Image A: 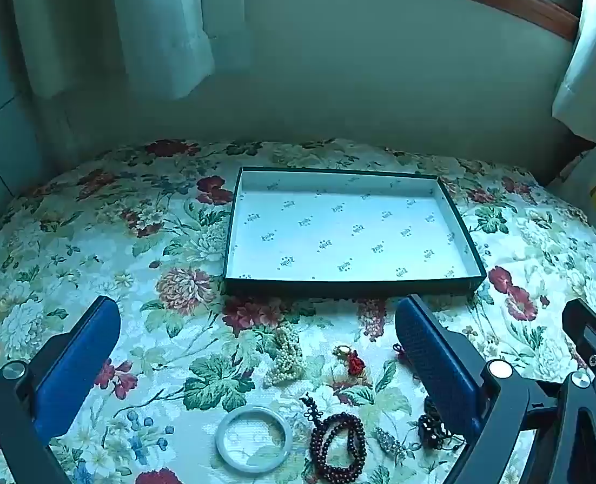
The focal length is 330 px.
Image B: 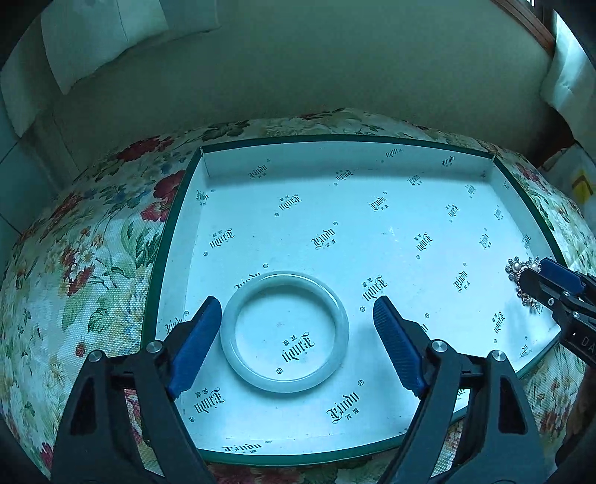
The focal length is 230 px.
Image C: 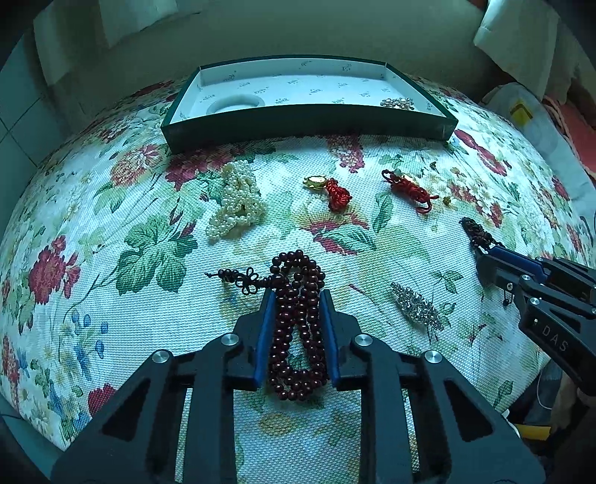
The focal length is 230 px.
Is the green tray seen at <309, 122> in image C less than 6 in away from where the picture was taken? No
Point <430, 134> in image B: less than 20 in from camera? Yes
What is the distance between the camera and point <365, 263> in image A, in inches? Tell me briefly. Somewhere near 16.9 in.
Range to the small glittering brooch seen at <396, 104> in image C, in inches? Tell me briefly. 9.7 in or so.
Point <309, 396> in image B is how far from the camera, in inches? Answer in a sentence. The depth is 3.9 in.
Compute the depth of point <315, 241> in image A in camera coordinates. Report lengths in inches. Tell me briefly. Roughly 17.7 in.
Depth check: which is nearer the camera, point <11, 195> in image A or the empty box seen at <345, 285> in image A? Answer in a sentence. The empty box seen at <345, 285> in image A sits closer.
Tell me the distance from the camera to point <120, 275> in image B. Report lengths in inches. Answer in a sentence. That's 5.5 in.
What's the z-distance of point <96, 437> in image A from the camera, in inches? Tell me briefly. Around 9.6 in.
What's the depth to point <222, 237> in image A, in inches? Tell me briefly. Roughly 17.5 in.
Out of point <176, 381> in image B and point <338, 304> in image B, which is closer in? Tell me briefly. Point <176, 381> in image B, I think.
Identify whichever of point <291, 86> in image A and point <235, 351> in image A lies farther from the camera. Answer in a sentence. Point <291, 86> in image A lies farther out.
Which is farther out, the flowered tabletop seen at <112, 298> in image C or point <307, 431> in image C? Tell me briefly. Farther: the flowered tabletop seen at <112, 298> in image C
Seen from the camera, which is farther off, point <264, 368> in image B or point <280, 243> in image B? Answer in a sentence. That would be point <280, 243> in image B.
